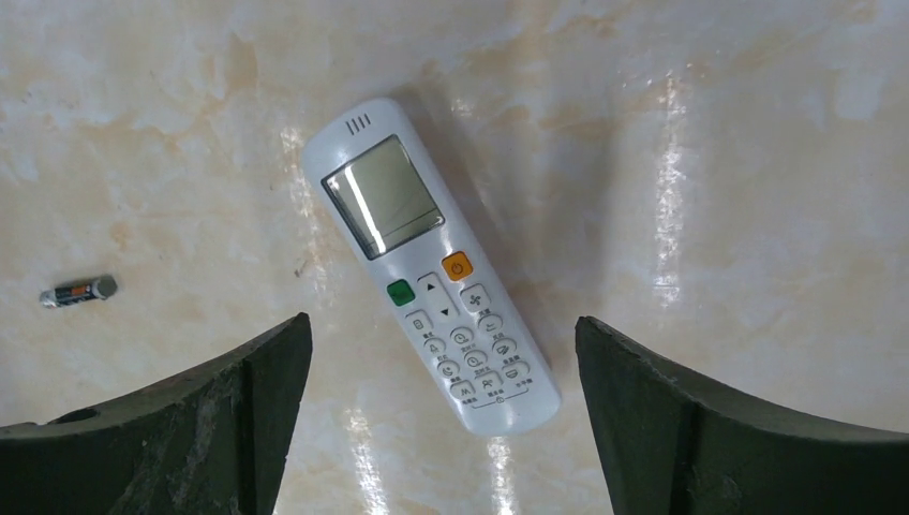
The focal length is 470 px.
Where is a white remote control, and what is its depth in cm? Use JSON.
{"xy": [370, 171], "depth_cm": 16.9}
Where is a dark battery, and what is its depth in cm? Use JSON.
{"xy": [92, 289], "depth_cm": 23.3}
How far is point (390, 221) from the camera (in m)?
0.174
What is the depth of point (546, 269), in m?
0.190
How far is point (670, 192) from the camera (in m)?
0.170
